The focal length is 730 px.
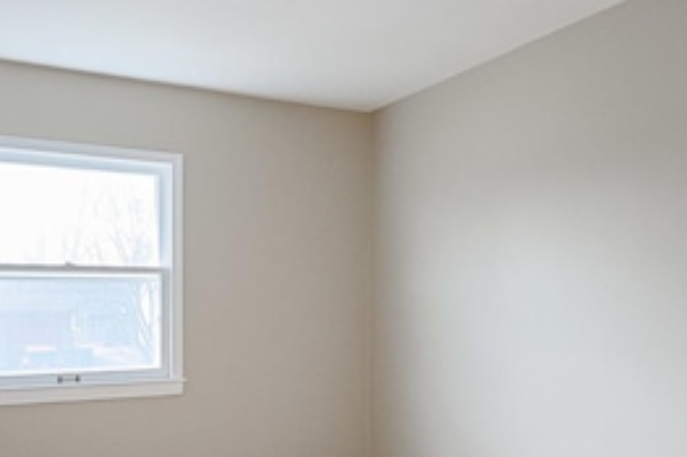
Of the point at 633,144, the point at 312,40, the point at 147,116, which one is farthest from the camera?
the point at 147,116

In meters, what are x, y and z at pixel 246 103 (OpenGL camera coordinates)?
(-0.59, 0.75, -4.59)

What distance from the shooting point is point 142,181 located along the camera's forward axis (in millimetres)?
4320

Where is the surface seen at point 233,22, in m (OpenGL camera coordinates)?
(-0.49, 0.91, -3.38)

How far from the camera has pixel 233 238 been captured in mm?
4471

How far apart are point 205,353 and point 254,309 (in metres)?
0.41

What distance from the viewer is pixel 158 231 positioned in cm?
432

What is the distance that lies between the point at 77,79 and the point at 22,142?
0.46m

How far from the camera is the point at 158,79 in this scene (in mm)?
4253

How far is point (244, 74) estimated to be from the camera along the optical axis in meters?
4.15

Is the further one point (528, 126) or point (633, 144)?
point (528, 126)

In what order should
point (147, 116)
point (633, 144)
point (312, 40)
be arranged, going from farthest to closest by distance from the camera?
1. point (147, 116)
2. point (312, 40)
3. point (633, 144)

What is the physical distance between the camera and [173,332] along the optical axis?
4259mm

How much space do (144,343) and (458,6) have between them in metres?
2.53

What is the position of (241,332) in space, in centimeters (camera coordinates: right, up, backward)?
(-62, -65, -445)

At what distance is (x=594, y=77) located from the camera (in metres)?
3.29

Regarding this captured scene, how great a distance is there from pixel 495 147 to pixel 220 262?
1.75 m

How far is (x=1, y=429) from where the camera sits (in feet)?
12.4

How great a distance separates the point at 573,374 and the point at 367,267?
1.88 meters

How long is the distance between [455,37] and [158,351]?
7.87ft

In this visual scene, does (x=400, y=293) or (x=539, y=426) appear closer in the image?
(x=539, y=426)

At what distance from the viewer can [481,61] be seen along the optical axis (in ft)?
13.0

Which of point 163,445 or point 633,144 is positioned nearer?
point 633,144
